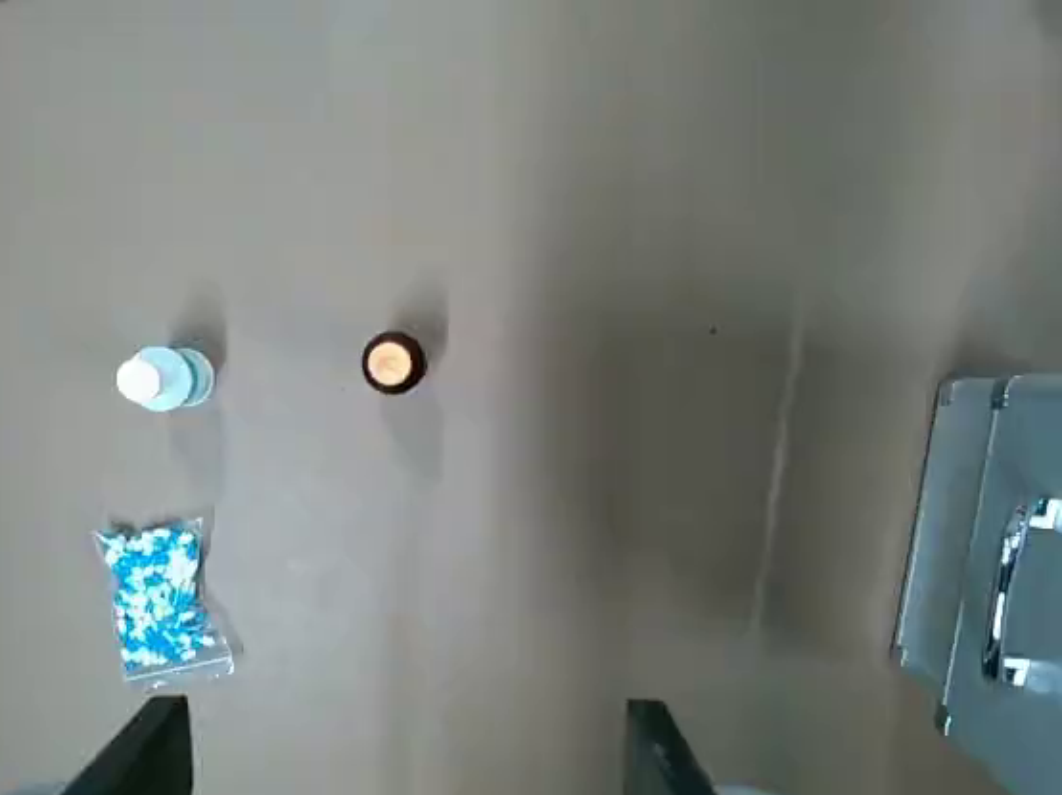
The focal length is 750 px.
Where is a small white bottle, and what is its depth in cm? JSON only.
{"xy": [161, 378], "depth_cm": 50.8}
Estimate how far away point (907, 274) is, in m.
0.593
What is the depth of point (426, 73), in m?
0.567
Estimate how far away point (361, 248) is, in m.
0.584
